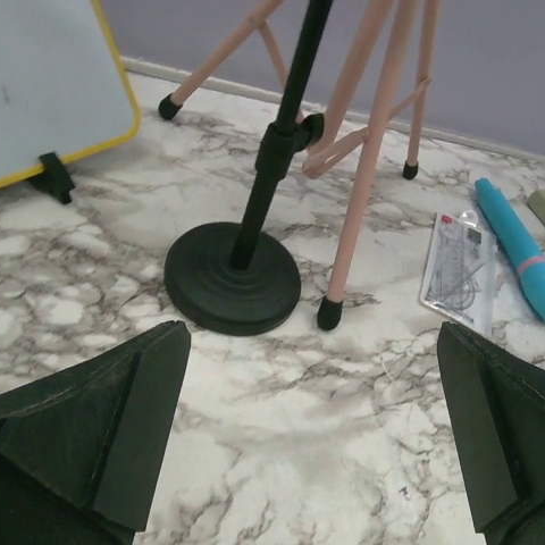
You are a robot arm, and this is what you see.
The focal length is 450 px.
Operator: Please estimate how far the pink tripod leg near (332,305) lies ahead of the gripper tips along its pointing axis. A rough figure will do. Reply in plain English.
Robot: The axial distance from the jaws to the pink tripod leg near (332,305) is 5 inches.
